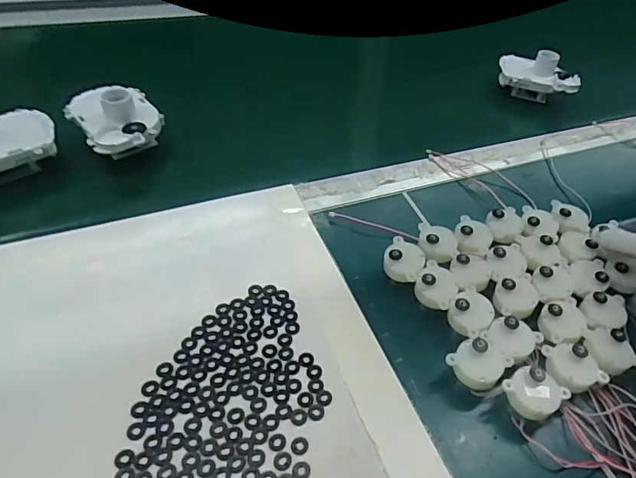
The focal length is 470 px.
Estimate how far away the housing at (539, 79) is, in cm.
61.1
